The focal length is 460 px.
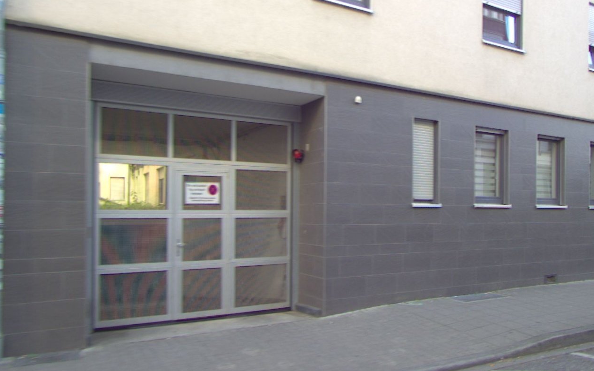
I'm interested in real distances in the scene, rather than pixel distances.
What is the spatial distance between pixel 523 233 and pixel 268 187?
4948mm

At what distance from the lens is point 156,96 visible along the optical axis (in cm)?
647

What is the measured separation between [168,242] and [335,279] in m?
2.42

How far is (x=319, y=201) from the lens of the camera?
679 centimetres

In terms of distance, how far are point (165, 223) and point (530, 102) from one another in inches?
279

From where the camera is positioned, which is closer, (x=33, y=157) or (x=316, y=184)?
(x=33, y=157)

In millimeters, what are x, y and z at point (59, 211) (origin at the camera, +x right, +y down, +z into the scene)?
(-2576, 279, 5195)

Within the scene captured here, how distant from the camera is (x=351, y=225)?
6937 mm

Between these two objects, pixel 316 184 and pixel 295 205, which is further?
pixel 295 205

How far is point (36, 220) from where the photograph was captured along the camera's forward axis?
16.7 feet

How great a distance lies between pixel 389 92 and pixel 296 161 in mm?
1812

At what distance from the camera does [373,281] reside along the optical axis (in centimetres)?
704

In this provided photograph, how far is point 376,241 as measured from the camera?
712 cm

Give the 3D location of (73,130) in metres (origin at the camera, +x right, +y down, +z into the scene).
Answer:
(-2.46, -0.59, 5.29)

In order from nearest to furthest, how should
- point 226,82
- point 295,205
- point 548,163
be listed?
point 226,82
point 295,205
point 548,163

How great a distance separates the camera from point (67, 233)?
5200 mm

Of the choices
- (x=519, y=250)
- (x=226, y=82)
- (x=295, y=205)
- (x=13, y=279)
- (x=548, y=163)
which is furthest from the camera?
(x=548, y=163)

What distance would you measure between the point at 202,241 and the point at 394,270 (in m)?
6.26

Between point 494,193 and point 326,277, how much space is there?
3.96 m

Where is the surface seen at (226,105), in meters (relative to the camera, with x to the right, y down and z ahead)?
(-1.02, -1.13, 6.94)

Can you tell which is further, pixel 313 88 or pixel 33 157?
pixel 313 88

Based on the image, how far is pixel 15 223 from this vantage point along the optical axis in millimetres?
5015

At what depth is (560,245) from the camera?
9239 mm
